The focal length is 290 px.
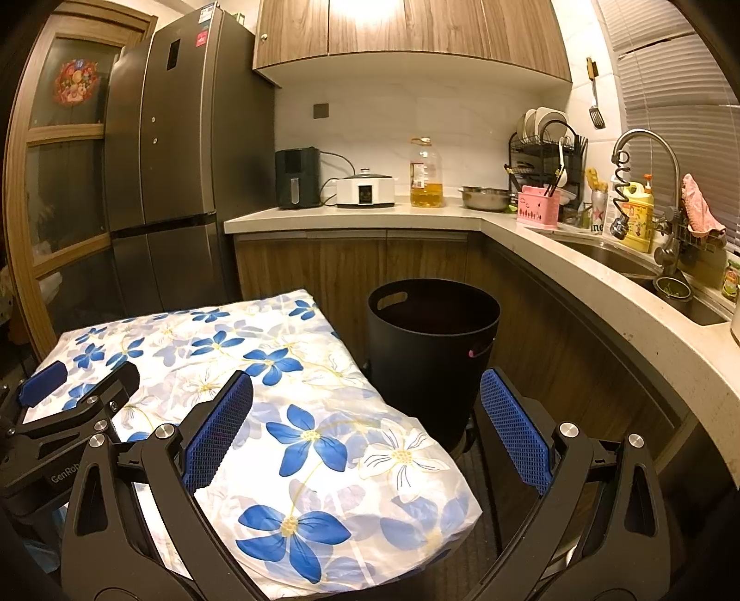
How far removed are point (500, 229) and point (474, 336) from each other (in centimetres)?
48.7

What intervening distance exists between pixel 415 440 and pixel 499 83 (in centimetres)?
166.7

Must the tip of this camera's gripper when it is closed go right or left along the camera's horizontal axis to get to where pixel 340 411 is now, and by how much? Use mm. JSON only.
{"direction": "left", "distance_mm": 34}

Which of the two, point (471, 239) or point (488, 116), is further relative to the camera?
point (488, 116)

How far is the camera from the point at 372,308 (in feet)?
1.585

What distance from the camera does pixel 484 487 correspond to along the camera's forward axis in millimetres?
720

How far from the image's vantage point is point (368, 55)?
0.915 m

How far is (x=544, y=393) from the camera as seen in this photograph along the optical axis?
0.475m

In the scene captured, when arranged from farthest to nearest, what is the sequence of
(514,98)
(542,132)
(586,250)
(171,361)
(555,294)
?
(514,98), (542,132), (586,250), (555,294), (171,361)

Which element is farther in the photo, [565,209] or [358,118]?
[358,118]

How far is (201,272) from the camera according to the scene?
963mm

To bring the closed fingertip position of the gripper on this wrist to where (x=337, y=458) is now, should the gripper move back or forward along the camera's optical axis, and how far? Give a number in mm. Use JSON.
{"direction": "forward", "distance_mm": 134}

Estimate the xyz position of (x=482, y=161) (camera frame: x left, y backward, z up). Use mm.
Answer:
(-637, -1330, 728)

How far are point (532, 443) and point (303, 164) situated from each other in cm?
138.4

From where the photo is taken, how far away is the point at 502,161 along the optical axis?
1312 millimetres

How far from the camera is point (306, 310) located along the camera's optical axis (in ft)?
2.055

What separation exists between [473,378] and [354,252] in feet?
2.325

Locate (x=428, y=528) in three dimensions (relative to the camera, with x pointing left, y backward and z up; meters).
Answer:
(-0.058, -0.189, -0.218)

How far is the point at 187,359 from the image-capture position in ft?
1.312

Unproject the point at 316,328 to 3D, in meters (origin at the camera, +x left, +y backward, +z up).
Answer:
(0.098, -0.546, -0.067)

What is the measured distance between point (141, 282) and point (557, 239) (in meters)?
1.719

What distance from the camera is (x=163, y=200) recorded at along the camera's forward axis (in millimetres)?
859

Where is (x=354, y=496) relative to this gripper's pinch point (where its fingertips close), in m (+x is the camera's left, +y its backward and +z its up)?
(0.013, -0.093, -0.161)

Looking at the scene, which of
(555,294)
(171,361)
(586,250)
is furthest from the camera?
(586,250)

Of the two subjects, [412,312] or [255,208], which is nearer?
[412,312]

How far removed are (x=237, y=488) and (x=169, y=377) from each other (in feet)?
0.760

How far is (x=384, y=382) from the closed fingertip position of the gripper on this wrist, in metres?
0.330
